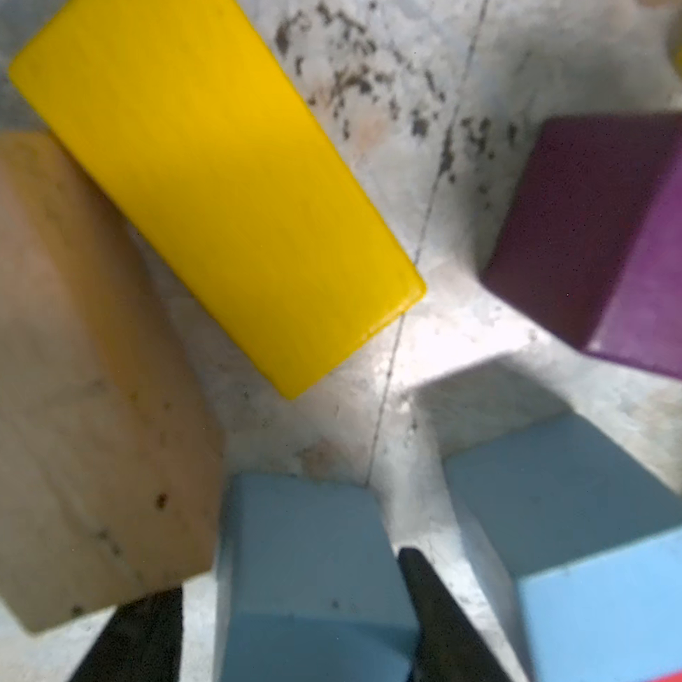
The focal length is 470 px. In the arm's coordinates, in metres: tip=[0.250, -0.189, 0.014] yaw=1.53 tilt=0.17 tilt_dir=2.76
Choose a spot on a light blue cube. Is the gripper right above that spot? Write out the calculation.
Light blue cube: pixel (306, 545)
Where the gripper would land: (286, 563)
Gap right in the picture ~ 0.002 m
Gap up in the picture ~ 0.014 m
Picture right, in the arm's axes = (cos(yaw), sin(yaw)) = (cos(1.53), sin(1.53)) = (0.041, 0.999)
Picture up, in the arm's axes = (-sin(yaw), cos(yaw)) = (-0.999, 0.041)
Move = gap right * picture right + gap up * picture up = 0.002 * (0.041, 0.999) + 0.014 * (-0.999, 0.041) = (-0.014, 0.003) m
Goal = tip + move = (0.250, -0.189) + (-0.014, 0.003) = (0.236, -0.186) m
Distance to move = sqrt((-0.014)**2 + 0.003**2) = 0.014 m
Lined up (within 0.02 m)? 0.014 < 0.02, so yes
